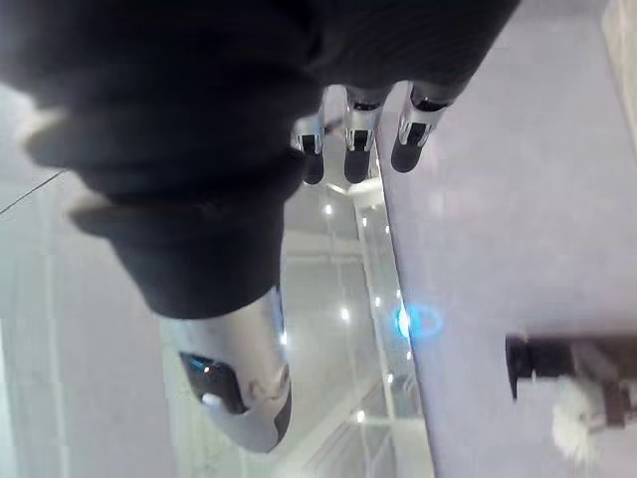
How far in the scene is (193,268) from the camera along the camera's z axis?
0.06 m

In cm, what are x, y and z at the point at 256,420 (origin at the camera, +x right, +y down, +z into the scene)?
(-1.5, 4.6, 8.1)

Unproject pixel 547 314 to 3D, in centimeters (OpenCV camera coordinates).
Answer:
(32.0, 8.7, 40.3)

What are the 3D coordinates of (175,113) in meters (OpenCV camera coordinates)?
(-0.020, -0.021, 0.046)

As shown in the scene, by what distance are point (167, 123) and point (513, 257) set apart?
493mm

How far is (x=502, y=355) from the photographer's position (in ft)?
1.37

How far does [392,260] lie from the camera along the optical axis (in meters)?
0.50

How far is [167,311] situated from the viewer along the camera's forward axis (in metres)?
0.06

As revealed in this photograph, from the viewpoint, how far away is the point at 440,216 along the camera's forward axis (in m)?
0.48

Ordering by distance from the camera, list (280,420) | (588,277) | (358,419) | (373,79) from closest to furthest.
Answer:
(373,79)
(280,420)
(588,277)
(358,419)

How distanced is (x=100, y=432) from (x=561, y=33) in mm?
758

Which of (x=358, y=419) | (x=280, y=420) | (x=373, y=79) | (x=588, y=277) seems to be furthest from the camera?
(x=358, y=419)

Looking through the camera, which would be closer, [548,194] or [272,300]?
[272,300]

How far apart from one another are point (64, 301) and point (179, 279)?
1.114ft

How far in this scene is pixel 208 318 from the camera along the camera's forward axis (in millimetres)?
66

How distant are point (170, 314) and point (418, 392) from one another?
0.49 m

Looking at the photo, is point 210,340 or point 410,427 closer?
point 210,340

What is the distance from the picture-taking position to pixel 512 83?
0.44 m

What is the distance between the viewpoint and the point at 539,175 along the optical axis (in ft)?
1.38

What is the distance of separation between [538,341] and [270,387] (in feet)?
1.48

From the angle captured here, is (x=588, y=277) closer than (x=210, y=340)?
No

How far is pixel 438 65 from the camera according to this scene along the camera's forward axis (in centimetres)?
6.1

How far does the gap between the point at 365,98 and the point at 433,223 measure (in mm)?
403
